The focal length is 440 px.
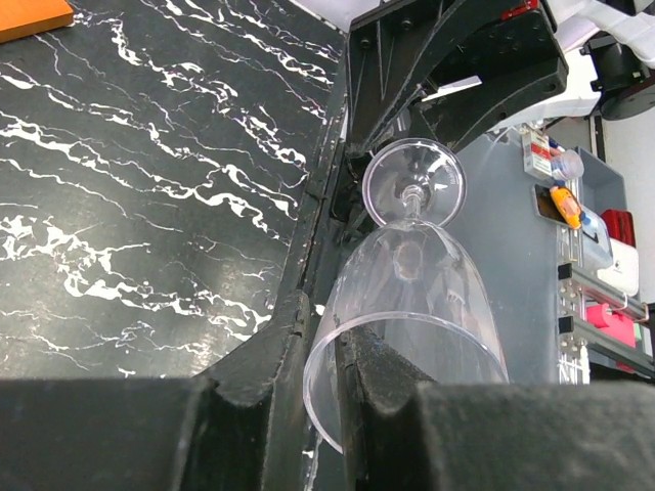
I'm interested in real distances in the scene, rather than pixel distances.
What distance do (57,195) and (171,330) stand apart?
18.0cm

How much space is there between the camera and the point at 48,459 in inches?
1.17

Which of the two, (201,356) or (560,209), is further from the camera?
(560,209)

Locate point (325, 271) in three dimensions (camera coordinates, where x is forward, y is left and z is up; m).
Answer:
(0.584, 0.002, -0.034)

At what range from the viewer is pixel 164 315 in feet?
1.523

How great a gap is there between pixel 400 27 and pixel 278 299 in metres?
0.355

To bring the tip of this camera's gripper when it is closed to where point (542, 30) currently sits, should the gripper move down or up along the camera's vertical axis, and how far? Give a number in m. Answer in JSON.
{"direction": "up", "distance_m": 0.141}

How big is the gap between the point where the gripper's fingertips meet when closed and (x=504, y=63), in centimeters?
21.5

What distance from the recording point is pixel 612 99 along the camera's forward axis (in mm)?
501

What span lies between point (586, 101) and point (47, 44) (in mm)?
611

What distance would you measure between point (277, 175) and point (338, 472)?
0.373 meters

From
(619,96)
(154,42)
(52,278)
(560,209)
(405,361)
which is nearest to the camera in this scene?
(405,361)

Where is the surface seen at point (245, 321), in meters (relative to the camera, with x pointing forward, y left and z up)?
(0.507, 0.094, -0.088)

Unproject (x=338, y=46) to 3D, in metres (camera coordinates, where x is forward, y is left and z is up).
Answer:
(0.728, -0.018, 0.327)

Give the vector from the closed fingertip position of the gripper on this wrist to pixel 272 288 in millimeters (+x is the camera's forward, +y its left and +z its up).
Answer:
(387, 64, -34)

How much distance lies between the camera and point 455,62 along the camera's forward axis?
288mm

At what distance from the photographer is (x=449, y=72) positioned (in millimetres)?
299

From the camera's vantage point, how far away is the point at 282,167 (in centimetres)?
59.9

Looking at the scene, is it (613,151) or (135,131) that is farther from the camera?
(613,151)

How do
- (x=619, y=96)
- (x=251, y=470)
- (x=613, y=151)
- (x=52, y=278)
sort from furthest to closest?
1. (x=613, y=151)
2. (x=619, y=96)
3. (x=52, y=278)
4. (x=251, y=470)

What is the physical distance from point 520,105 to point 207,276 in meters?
0.361

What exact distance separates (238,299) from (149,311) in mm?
98

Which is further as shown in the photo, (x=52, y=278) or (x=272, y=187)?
(x=272, y=187)

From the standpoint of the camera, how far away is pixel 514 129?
915 mm

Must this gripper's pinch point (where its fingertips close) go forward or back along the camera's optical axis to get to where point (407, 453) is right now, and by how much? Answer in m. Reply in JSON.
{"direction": "back", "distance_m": 0.108}

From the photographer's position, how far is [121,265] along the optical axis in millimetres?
458

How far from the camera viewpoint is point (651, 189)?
2.279 metres
